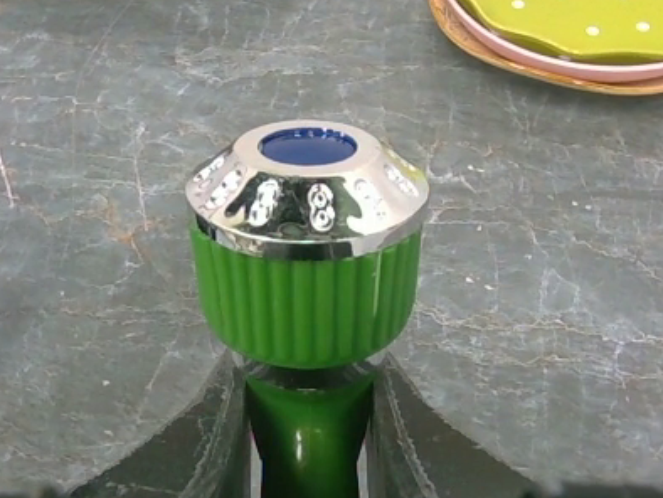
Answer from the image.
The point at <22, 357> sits 13.2 inches from the camera.
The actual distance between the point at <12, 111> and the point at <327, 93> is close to 8.3 inches.
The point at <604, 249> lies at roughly 13.6 inches from the camera.
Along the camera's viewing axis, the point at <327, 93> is 16.7 inches out.
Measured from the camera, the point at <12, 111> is 17.2 inches away.
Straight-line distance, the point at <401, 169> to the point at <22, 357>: 11.6 inches.
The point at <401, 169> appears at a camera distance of 4.1 inches.
